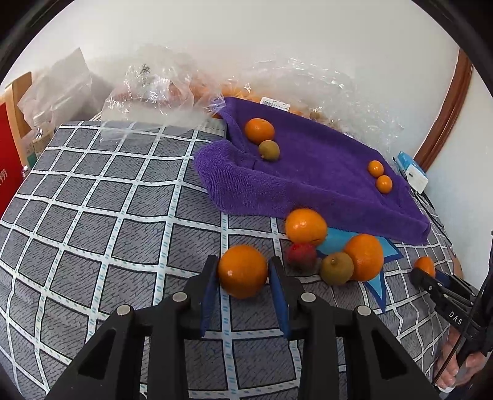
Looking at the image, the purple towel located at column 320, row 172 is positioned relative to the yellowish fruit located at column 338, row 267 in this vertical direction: up.
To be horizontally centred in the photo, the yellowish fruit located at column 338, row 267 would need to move left.
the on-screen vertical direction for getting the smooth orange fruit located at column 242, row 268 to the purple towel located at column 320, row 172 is up
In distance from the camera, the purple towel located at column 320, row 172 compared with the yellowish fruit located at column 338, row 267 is farther.
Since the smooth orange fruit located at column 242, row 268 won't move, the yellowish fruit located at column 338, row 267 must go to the left in the image to meet it.
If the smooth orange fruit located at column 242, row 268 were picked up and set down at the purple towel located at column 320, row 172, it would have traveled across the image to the right.
